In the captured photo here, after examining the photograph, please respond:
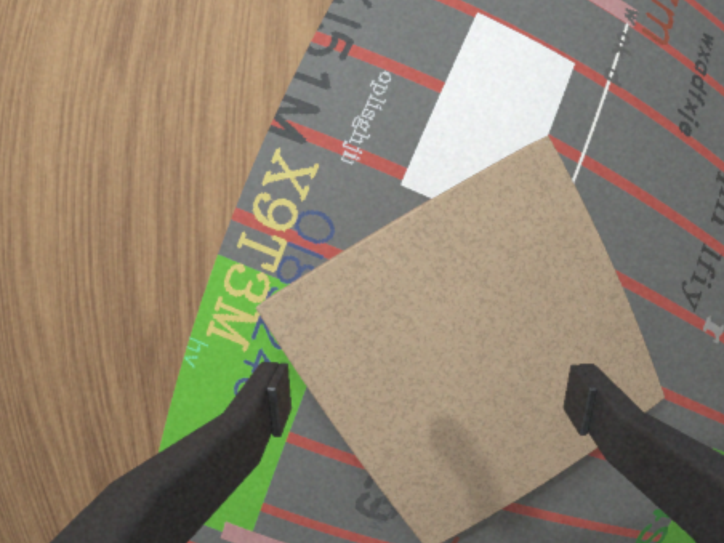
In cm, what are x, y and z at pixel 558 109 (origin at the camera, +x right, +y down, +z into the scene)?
(10.8, -9.2, 23.6)

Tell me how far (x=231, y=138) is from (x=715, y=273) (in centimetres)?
30.7

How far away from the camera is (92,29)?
8.93 inches

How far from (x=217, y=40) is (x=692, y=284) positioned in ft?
1.048

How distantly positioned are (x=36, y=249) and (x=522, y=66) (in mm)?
301

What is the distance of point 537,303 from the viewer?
0.709 feet

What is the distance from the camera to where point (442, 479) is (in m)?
0.223

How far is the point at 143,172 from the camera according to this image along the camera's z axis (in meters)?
0.235

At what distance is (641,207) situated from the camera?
0.242 metres

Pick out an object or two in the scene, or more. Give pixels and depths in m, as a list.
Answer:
- box [465, 341]: 0.217 m

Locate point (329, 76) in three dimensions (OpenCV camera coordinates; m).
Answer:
(-0.018, -0.103, 0.233)

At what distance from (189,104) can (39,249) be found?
0.410 feet

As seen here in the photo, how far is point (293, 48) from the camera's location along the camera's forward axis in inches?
9.12

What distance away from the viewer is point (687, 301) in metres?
0.247

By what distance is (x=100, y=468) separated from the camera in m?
0.249

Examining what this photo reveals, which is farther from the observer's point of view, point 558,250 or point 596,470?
point 596,470
